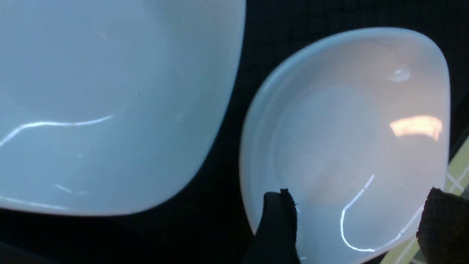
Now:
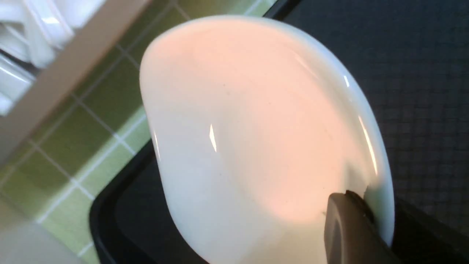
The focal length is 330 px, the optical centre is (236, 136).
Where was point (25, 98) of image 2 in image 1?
out of view
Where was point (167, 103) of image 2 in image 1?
out of view
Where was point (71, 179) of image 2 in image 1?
out of view
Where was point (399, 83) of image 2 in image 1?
out of view
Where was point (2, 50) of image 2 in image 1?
out of view
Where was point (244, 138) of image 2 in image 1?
out of view
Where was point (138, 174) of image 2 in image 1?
out of view
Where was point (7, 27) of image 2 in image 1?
out of view
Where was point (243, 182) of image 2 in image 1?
out of view
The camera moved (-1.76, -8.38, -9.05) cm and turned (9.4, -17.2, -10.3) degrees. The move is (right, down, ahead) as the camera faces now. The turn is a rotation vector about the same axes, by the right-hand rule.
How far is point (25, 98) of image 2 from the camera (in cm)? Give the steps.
Same point in image 1: out of view, so can't triangulate
Depth by eye ≈ 15.5 cm
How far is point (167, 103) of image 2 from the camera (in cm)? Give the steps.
Same point in image 1: out of view, so can't triangulate
Depth by eye ≈ 16.4 cm
